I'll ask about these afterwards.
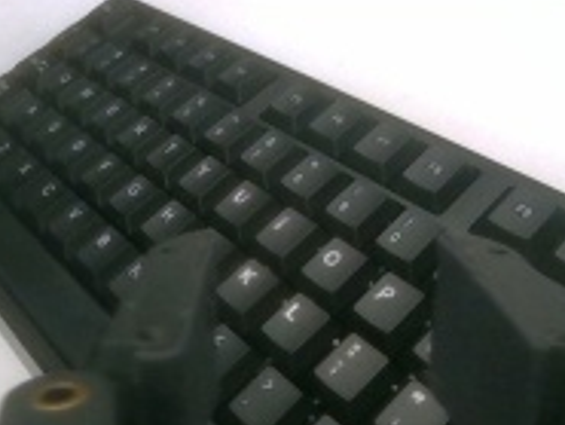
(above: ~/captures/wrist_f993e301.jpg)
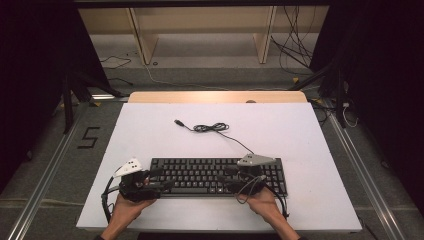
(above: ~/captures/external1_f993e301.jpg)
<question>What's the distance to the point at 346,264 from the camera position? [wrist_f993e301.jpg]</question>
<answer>17.3 centimeters</answer>
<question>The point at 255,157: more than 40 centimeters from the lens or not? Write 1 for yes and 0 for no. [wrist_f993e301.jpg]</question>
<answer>0</answer>
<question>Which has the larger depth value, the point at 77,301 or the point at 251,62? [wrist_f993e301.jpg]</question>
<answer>The point at 251,62</answer>
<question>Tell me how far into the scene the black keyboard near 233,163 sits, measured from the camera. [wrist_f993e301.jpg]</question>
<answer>21.4 centimeters</answer>
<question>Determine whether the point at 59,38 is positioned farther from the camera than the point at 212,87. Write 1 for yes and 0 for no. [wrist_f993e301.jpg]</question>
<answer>1</answer>
